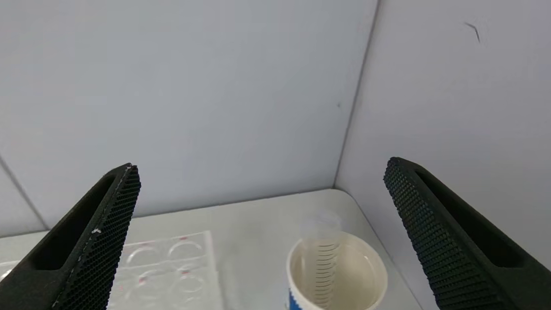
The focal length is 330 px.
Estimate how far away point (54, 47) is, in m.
0.281
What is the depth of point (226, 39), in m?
0.305
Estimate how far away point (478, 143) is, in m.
0.229
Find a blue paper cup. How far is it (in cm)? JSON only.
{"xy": [337, 275], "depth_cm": 28.2}
